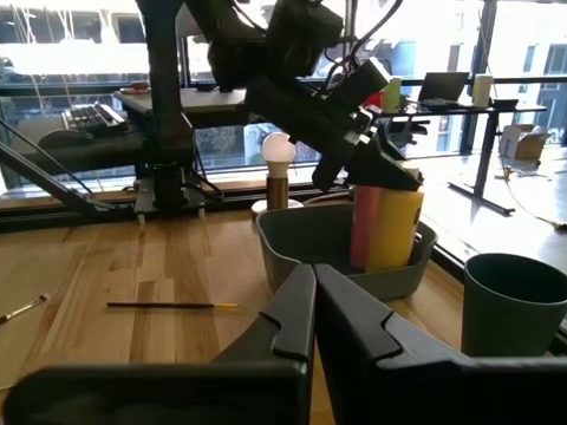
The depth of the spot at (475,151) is 3996 millimeters.
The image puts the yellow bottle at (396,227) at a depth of 430 millimeters.
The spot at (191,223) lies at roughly 680 millimeters from the camera.
